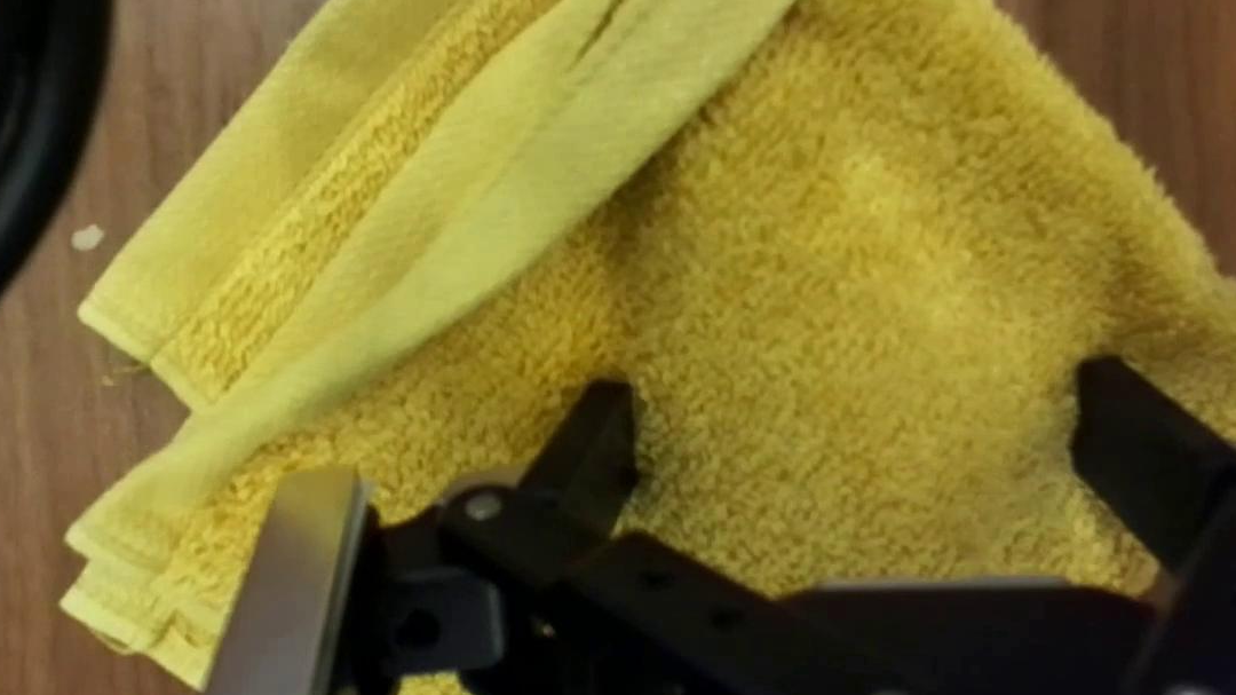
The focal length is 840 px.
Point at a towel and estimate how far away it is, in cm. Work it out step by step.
Pixel: (858, 231)
Endpoints: (80, 308), (1173, 202)
Size in the image = √((1173 − 80)² + (308 − 202)²) = 1098 px
Physical size ≈ 19.3 cm
Distance from the camera = focal length × physical size / size in the image = 840 × 19.3 / 1098 = 14.8 cm
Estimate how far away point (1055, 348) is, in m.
0.156
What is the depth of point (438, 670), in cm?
11.2
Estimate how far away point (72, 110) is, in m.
0.147
